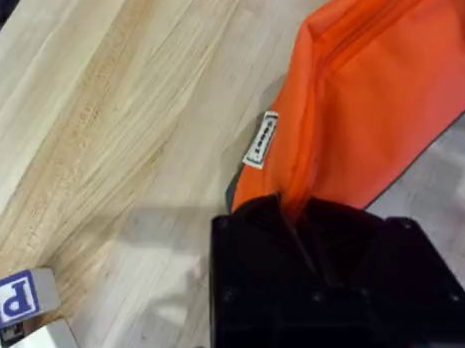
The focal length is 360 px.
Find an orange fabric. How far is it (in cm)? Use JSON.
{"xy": [402, 53], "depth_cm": 20.5}
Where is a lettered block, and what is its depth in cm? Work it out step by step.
Location: (23, 294)
Endpoints: (16, 273), (31, 317)
Apparent span = √((31 - 16)² + (317 - 273)²) = 46 px
Actual span ≈ 3.0 cm
Depth = focal length × actual span / apparent span = 360 × 3.0 / 46 = 23.5 cm
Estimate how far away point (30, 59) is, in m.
0.308
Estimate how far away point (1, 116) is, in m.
0.297
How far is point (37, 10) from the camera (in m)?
0.319
